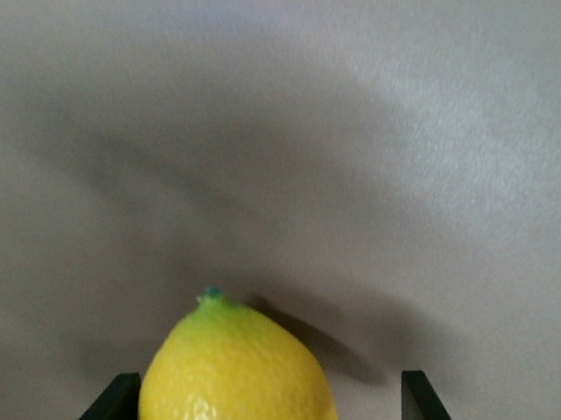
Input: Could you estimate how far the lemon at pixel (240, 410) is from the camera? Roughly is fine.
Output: Measured from the camera, the lemon at pixel (240, 410) is 0.11 metres away.
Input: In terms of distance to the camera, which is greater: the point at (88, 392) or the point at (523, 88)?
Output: Checking the point at (88, 392) against the point at (523, 88), the farther from the camera turns out to be the point at (88, 392).
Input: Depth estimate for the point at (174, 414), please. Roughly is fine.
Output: The depth of the point at (174, 414) is 0.11 metres.
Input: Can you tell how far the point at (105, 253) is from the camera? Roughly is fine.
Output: Seen from the camera, the point at (105, 253) lies at a depth of 0.16 metres.
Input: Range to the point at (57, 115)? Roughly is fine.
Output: The point at (57, 115) sits 0.16 metres from the camera.
